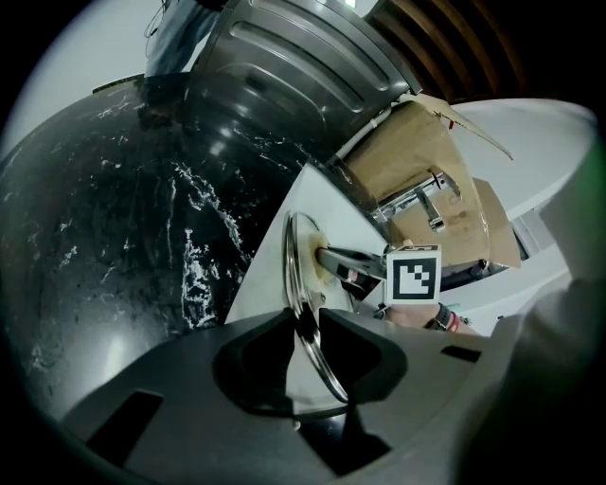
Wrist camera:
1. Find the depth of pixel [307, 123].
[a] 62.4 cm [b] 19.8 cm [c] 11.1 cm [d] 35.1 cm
[d]
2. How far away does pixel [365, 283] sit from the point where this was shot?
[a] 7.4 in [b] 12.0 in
[a]
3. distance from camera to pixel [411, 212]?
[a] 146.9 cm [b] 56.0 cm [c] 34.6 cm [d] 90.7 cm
[c]
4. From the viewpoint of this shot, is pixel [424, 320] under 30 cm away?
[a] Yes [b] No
[a]
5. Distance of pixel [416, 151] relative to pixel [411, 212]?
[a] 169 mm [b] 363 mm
[a]
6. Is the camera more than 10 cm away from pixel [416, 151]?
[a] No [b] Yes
[b]
